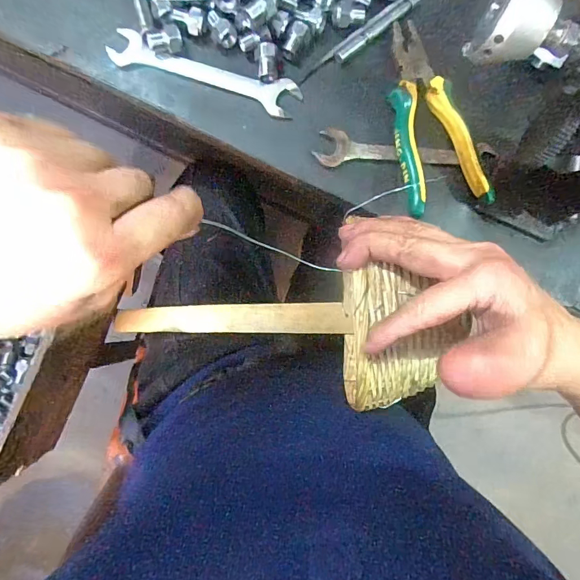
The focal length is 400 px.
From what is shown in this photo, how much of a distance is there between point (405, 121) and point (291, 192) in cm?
12.6

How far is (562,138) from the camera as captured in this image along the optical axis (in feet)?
1.20

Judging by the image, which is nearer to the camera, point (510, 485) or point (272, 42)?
point (272, 42)

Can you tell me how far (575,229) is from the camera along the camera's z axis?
411 millimetres

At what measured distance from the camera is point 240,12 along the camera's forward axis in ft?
1.22

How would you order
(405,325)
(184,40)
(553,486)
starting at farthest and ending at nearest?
(553,486), (184,40), (405,325)

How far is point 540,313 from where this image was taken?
0.668 feet

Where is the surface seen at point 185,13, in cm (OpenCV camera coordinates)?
(-9.7, -25.7, 37.4)

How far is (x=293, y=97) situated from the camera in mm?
391

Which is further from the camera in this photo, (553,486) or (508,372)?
(553,486)

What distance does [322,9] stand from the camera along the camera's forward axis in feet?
1.26

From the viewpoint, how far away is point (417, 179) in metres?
0.37

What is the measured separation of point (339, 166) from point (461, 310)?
0.23 metres

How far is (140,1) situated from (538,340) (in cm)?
43.2

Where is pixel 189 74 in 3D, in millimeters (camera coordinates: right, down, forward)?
(-95, -204, 382)

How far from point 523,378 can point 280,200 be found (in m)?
0.27

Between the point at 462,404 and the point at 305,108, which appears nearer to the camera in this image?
the point at 305,108

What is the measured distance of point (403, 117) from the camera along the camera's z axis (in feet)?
1.26

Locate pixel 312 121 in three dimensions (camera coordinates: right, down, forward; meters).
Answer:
(0.022, -0.164, 0.392)

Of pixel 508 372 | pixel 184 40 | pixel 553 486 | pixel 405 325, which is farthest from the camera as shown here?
pixel 553 486

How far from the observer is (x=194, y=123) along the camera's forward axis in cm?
38.0

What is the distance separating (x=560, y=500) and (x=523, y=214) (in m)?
1.00

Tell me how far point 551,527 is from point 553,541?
0.112 feet
